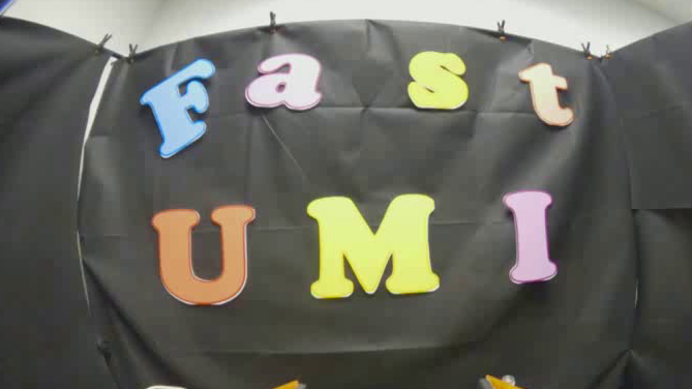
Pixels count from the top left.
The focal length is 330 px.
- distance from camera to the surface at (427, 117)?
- Approx. 962 millimeters
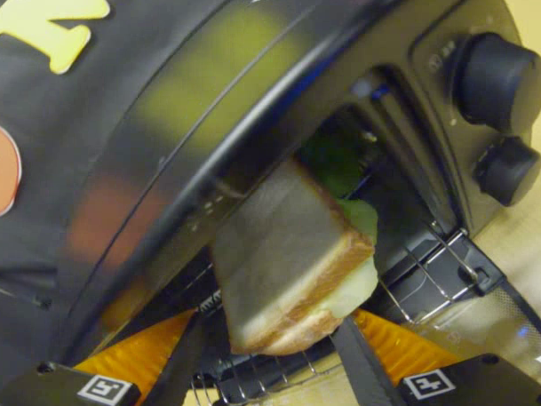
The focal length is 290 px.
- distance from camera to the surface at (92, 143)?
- Approx. 476 millimeters
